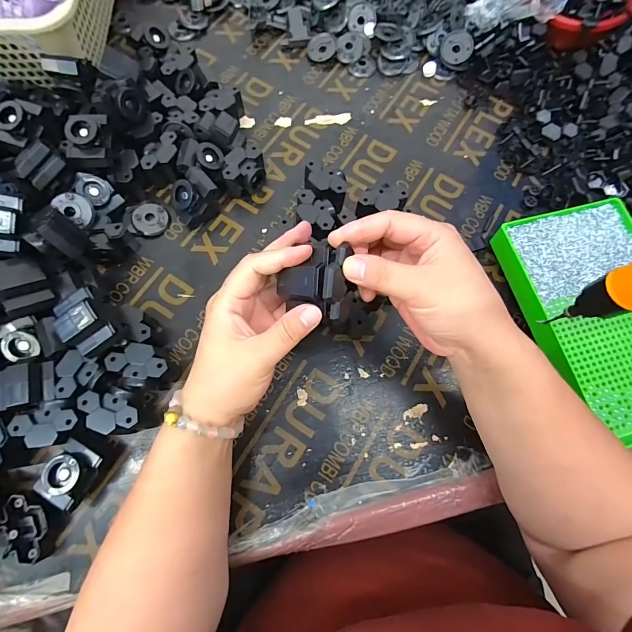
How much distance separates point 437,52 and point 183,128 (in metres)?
0.377

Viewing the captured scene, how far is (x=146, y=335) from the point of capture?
1.129 feet

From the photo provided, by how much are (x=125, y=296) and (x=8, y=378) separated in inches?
5.00

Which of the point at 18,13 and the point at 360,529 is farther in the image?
the point at 18,13

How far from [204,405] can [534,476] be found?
255mm

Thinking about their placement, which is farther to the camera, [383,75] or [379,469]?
[383,75]

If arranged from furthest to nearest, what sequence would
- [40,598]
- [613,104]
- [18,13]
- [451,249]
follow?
[613,104] → [18,13] → [40,598] → [451,249]

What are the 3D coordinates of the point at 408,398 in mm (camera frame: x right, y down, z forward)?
(96, 86, 367)

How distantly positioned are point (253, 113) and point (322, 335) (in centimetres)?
32.5

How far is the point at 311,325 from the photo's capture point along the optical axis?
256mm

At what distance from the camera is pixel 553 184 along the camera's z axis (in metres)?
0.446

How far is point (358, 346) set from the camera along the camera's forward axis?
382mm

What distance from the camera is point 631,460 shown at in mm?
276

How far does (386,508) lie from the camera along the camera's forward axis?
327 millimetres

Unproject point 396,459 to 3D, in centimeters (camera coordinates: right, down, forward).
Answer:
(8.0, 14.3, 34.9)

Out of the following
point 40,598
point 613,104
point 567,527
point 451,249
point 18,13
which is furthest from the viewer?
point 613,104

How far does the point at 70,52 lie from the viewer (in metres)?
0.406

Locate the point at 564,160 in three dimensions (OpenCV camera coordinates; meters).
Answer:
(0.324, -0.202, 0.458)

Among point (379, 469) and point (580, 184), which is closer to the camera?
point (379, 469)

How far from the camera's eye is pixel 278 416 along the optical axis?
0.359m

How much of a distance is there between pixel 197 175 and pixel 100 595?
38.8 cm

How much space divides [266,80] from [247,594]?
68.7cm

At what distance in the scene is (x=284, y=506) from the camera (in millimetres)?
335
